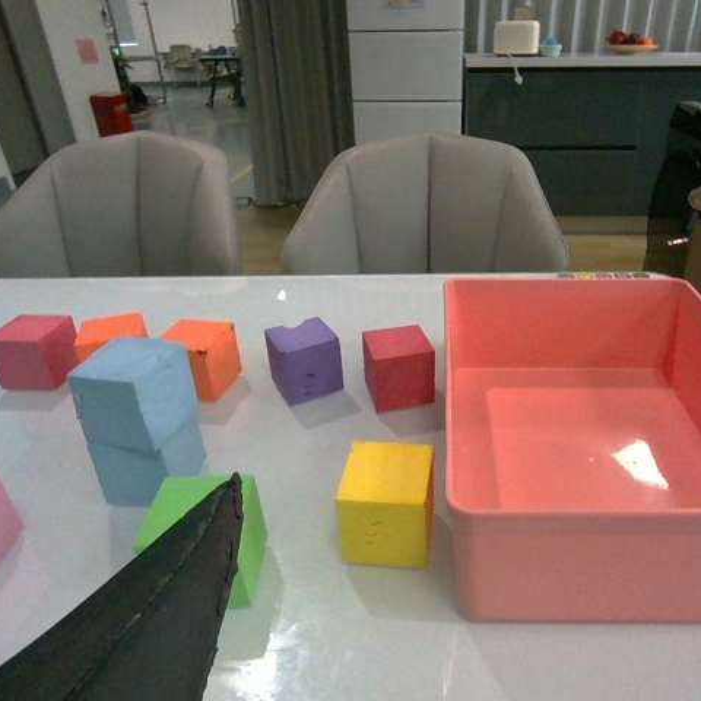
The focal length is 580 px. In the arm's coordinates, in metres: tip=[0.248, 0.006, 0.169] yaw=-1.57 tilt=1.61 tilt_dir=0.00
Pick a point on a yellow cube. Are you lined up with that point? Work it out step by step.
Yellow cube: pixel (384, 501)
Going straight down, the gripper lands: below the picture
Offset right in the picture ≈ -0.032 m
Offset up in the picture ≈ 0.211 m
Picture right, in the arm's axes = (cos(yaw), sin(yaw)) = (cos(-1.57), sin(-1.57)) = (0.001, -1.000)
Picture up, in the arm's axes = (-sin(yaw), cos(yaw)) = (1.000, 0.001)
Move = offset right · picture right + offset up · picture up = -0.032 · (0.001, -1.000) + 0.211 · (1.000, 0.001) = (0.211, 0.032) m
New position = tip + move = (0.248, 0.006) + (0.211, 0.032) = (0.459, 0.038) m
Length of the move = √(0.211² + 0.032²) = 0.213 m
Lined up (within 0.02 m)? 0.213 ≥ 0.02, so no
